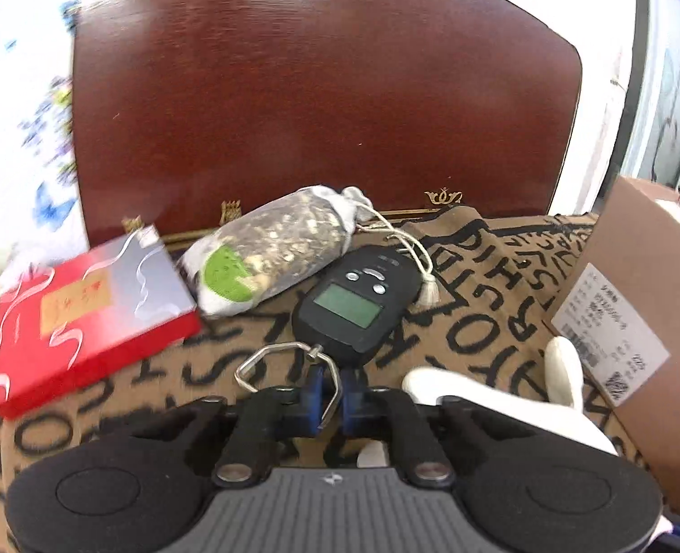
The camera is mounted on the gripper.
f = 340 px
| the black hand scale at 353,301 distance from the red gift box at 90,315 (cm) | 14.4 |
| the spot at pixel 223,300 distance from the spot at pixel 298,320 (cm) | 3.8 |
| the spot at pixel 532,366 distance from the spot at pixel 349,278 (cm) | 12.4 |
